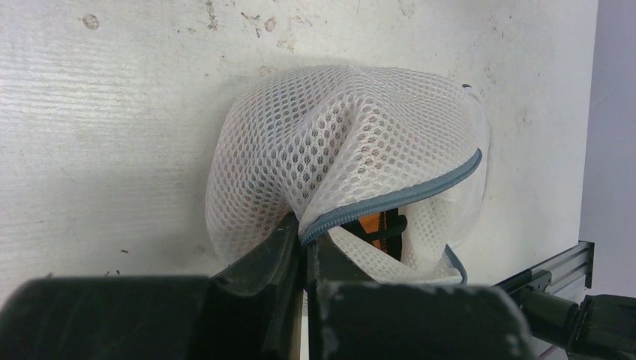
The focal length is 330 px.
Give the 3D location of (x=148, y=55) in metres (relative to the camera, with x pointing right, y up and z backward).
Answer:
(-0.090, 0.069, -0.172)

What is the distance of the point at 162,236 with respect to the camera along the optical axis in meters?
0.18

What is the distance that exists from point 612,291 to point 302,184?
0.78 meters

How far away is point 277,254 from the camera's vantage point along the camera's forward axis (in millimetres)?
94

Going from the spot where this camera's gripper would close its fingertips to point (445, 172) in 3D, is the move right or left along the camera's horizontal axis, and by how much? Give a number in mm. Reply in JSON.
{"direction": "right", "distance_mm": 54}

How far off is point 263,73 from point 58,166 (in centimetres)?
12.4

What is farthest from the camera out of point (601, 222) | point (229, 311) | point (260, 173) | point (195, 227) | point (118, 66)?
point (601, 222)

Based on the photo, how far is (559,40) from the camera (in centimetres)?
47.9

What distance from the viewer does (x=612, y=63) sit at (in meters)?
0.58

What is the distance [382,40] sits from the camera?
0.887 feet

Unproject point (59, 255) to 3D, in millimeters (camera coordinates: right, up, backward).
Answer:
(-126, -35, -157)

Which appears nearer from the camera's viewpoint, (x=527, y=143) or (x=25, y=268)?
(x=25, y=268)

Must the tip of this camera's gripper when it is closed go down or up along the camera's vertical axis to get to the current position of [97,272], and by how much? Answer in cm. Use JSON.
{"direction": "down", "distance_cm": 2.9}

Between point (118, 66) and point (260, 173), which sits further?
point (118, 66)

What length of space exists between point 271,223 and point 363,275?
0.247 ft

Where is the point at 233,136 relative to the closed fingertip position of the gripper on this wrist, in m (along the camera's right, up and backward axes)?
(-0.034, 0.039, -0.004)

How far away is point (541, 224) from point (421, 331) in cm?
57.5

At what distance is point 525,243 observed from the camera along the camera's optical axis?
469mm

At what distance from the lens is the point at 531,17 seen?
0.42 metres

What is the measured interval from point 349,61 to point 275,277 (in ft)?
0.70

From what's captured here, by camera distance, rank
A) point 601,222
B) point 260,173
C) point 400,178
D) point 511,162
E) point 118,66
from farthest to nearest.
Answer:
point 601,222 > point 511,162 > point 118,66 > point 260,173 > point 400,178

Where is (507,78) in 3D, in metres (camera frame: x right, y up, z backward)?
(0.237, 0.131, -0.398)

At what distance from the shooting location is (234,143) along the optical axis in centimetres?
15.1

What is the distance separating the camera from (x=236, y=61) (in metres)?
0.20

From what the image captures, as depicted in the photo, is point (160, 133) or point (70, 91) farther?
point (160, 133)

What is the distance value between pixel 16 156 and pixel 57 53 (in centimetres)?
5.1

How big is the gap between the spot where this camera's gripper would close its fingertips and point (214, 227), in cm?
4.6
